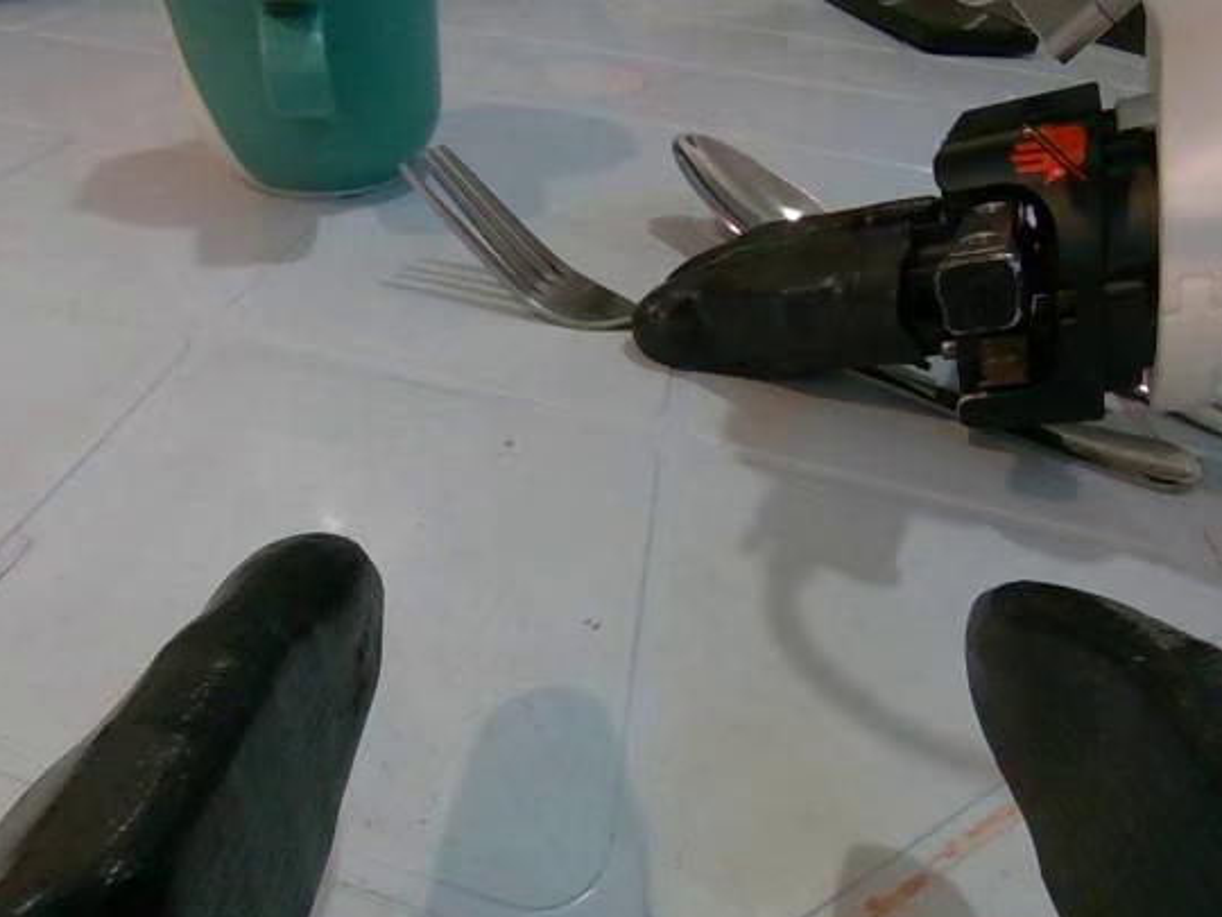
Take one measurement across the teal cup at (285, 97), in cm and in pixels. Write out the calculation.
Actual size ≈ 6.9 cm
Edges: (195, 97), (440, 97)
Apparent size = 440 - 195 = 245 px
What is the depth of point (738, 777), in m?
0.134
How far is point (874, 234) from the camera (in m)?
0.189
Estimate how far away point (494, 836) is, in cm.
12.5
